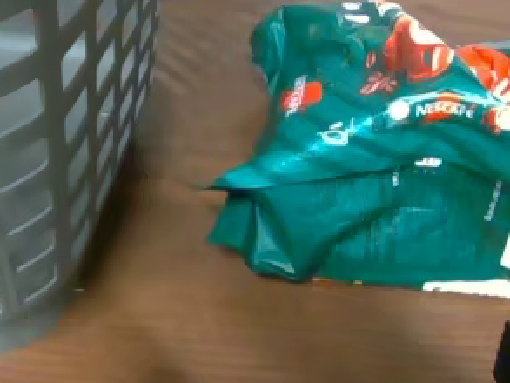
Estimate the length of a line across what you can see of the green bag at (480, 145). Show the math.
Real span ≈ 12.7 cm
Edge pixels: (468, 283), (490, 44)
Span in pixels = √((490 − 468)² + (283 − 44)²) = 240 px
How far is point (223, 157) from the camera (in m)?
0.366
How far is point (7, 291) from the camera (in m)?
0.215
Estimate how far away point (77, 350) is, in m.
0.260
